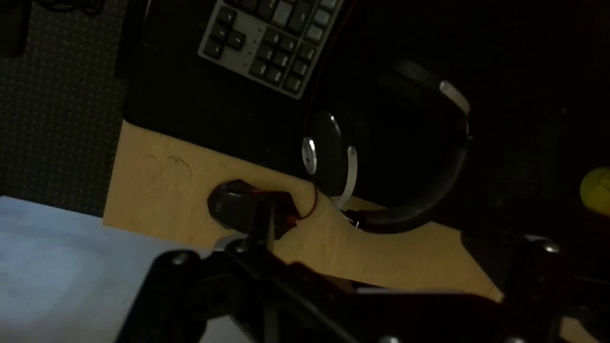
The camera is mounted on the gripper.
does the spot at pixel (363,233) exceed 100 cm in distance from the camera
Write 1 for yes and 0 for no.
=> 0
i need the depth for the spot at pixel (341,229)
In centimetres, please. Leave out the unit.
=> 49.2
What's the range from the camera to the spot at pixel (146,90), in centimetres? Leave out the unit.
=> 41.8
Is the spot at pixel (176,107) at less than 20 cm from the camera? Write 1 for yes and 0 for no.
=> 0
